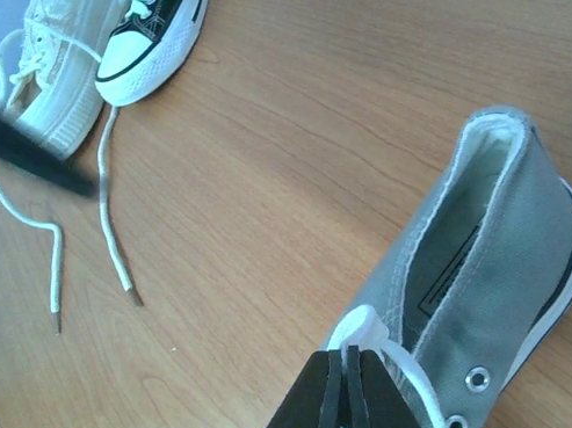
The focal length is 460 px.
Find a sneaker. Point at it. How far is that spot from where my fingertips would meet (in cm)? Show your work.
Where the fingertips would meet: pixel (343, 373), depth ≈ 9.5 cm
Sneaker: pixel (483, 271), depth ≈ 14.8 cm
Ahead = object depth − fingertip depth = 14.8 − 9.5 = 5.3 cm
Right of the fingertips ≈ 4.6 cm
Down from the fingertips ≈ -1.4 cm
Straight-line distance = √(ahead² + right² + down²) = √(5.3² + 4.6² + (-1.4)²) = 7.2 cm
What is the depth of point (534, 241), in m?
0.15
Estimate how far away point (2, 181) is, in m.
0.48
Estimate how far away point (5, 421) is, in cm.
33.7
